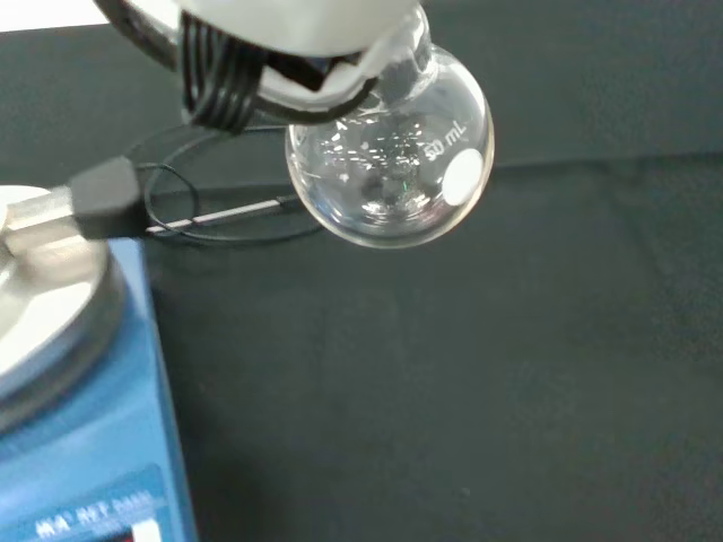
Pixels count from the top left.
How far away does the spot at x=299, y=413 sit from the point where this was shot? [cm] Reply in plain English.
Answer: Close to 35.7 cm.
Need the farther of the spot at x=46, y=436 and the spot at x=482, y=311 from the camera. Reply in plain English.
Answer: The spot at x=482, y=311 is farther.
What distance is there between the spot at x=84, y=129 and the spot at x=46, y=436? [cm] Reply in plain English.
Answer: Roughly 36.2 cm in a straight line.
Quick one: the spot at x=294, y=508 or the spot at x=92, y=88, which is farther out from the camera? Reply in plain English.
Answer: Probably the spot at x=92, y=88.
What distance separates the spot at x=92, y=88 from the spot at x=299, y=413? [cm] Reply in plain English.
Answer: Looks like 42.0 cm.
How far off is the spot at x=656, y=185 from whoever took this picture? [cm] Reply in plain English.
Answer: 49.0 cm or so.
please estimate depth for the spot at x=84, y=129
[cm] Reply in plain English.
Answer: That's 57.7 cm.
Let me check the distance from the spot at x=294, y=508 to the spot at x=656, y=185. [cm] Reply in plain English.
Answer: I get 33.9 cm.
